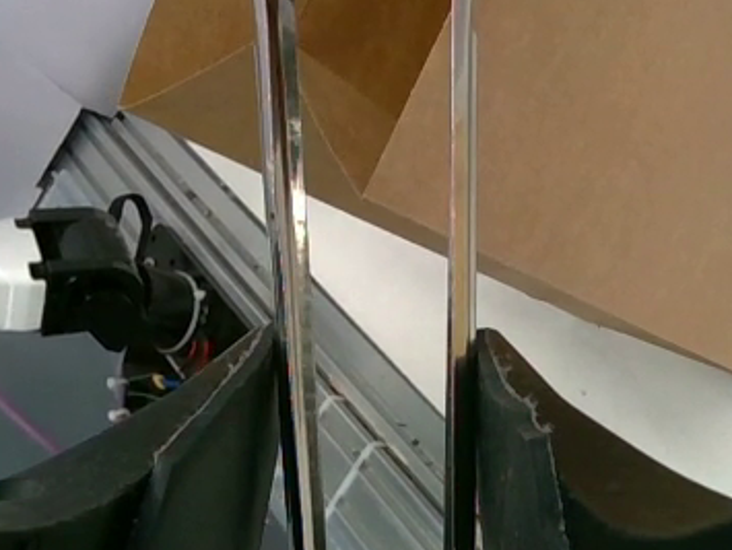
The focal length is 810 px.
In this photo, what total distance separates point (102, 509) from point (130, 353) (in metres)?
0.646

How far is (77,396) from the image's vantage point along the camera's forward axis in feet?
2.465

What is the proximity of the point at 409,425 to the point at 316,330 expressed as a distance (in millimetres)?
110

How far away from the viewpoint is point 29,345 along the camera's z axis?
2.704 ft

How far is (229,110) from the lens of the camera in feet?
0.728

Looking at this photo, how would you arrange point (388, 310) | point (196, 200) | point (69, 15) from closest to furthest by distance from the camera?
point (388, 310), point (196, 200), point (69, 15)

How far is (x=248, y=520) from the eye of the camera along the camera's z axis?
0.384 feet

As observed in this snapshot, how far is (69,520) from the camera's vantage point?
6.2 cm

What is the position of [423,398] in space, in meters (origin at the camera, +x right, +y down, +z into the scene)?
(0.037, 0.079, 0.516)

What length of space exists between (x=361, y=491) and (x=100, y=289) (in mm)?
225

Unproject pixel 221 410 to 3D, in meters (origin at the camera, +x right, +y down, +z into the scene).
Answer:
(-0.018, 0.017, 0.103)

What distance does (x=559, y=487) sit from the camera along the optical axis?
77 mm

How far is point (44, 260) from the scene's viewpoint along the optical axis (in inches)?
21.40

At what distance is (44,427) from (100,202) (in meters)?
0.220

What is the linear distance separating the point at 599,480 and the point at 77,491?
0.050m

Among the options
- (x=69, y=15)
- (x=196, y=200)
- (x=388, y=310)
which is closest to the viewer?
(x=388, y=310)

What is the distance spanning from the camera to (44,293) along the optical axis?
541mm

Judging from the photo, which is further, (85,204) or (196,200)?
(85,204)

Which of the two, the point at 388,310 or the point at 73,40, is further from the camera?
the point at 73,40

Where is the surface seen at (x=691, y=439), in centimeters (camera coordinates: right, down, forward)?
(16.7, 8.4, 40.6)

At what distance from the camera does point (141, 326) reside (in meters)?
0.603

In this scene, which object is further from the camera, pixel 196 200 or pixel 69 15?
pixel 69 15

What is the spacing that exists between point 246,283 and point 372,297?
0.131 meters
